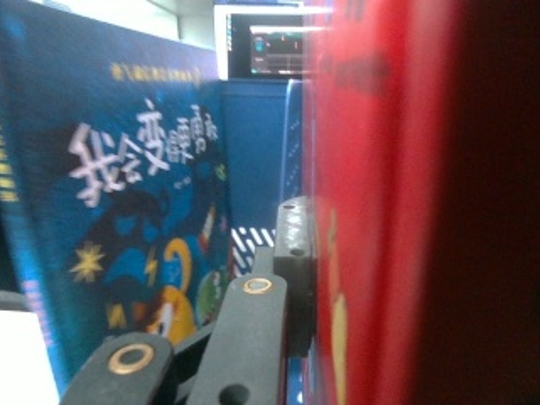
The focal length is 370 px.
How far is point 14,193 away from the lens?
0.426 ft

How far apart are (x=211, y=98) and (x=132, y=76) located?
0.371 feet

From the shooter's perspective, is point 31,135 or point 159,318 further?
point 159,318

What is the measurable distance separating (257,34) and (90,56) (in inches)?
67.58

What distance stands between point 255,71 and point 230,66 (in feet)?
0.401

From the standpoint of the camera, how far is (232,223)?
1.177ft

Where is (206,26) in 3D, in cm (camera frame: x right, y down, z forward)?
(-72.6, -204.0, 428.2)

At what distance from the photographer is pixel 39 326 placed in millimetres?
144

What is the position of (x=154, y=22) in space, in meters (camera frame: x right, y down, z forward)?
(-1.253, -1.959, 4.067)

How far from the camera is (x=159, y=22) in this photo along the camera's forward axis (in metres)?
4.097

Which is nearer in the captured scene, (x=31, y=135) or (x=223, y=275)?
(x=31, y=135)

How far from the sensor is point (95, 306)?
16.7 centimetres

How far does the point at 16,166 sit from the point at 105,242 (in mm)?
54

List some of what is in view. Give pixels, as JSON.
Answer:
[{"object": "glossy red cover", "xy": [377, 210]}]

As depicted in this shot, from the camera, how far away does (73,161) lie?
0.151 metres

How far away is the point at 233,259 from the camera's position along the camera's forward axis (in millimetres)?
367

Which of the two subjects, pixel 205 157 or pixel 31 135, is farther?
pixel 205 157

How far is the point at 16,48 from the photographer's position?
0.411ft
